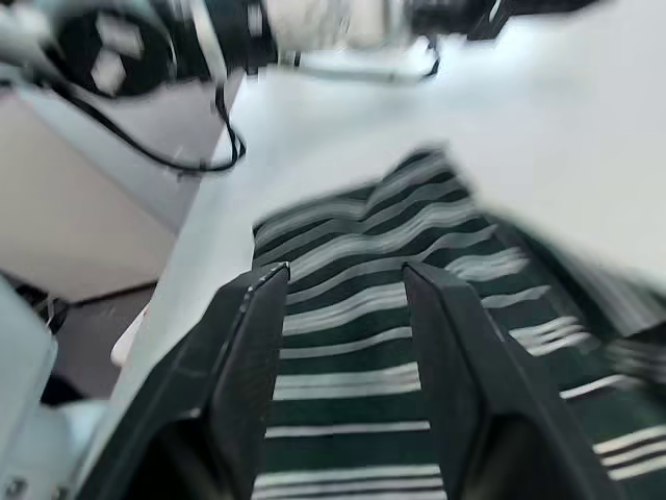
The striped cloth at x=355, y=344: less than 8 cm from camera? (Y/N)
N

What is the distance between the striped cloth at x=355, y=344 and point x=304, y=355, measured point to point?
Looks like 2.9 cm.

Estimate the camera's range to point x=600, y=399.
Looks like 11.9 cm.

